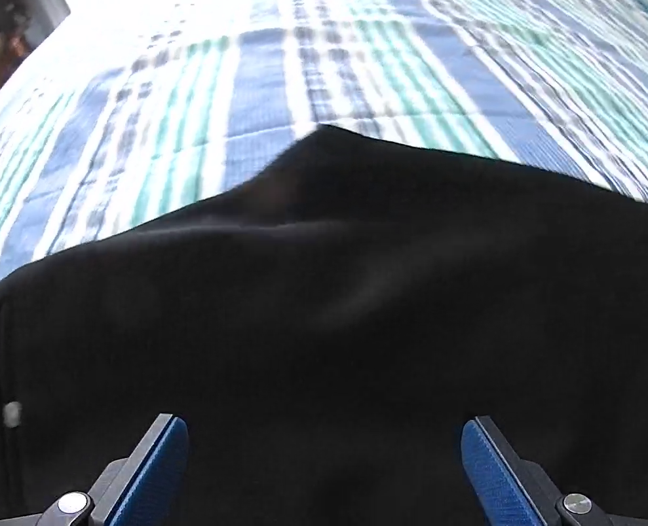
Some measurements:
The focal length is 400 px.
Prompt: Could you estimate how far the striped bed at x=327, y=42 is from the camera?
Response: 0.412 meters

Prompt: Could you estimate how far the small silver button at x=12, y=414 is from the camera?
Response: 0.163 meters

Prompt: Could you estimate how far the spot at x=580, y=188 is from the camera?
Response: 0.219 meters

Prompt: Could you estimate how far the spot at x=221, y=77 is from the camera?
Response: 0.380 meters

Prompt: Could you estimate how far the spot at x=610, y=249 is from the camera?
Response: 0.203 meters

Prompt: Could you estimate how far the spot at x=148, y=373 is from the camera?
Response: 0.174 meters

